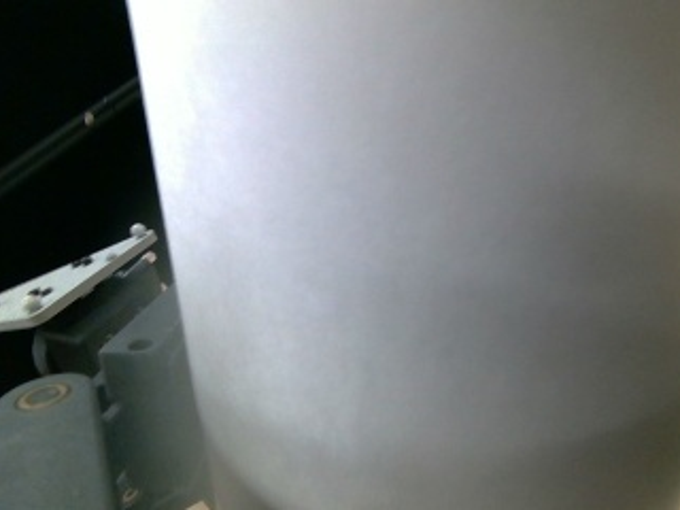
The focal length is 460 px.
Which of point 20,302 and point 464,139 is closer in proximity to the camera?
point 464,139

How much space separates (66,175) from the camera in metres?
1.097

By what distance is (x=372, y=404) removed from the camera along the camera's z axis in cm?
5.4

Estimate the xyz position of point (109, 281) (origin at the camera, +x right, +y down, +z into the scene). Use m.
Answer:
(-0.104, 0.012, 0.219)

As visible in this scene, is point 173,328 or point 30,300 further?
point 30,300

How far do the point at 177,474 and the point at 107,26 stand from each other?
1.323 m

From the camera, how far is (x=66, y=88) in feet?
3.598

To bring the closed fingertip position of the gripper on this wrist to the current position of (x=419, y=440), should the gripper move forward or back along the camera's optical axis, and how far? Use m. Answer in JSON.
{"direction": "back", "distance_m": 0.057}

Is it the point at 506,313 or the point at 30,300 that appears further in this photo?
the point at 30,300

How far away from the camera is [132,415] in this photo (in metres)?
0.069

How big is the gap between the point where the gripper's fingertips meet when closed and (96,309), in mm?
156

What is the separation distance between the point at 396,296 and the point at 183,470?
0.167ft

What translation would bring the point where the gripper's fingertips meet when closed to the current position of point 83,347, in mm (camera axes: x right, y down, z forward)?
(-120, 31, 82)

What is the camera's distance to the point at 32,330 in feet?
0.628

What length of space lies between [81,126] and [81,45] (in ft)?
0.620

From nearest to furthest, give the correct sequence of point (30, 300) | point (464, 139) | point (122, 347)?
point (464, 139)
point (122, 347)
point (30, 300)

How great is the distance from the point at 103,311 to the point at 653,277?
0.693ft

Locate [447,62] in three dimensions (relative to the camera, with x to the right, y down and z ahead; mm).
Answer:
(10, -17, 41)

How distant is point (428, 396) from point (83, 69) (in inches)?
51.10

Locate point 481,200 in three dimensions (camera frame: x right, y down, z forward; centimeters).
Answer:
(1.4, -0.5, 4.4)

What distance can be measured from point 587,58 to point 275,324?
4.2 cm

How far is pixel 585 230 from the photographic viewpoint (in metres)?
0.044

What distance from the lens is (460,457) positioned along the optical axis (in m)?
0.055

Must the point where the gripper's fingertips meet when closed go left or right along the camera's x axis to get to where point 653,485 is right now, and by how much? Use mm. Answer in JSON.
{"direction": "right", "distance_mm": 23}

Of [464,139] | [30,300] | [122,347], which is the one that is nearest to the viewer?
[464,139]

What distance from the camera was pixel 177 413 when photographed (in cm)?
7.3

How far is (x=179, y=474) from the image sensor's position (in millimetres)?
75
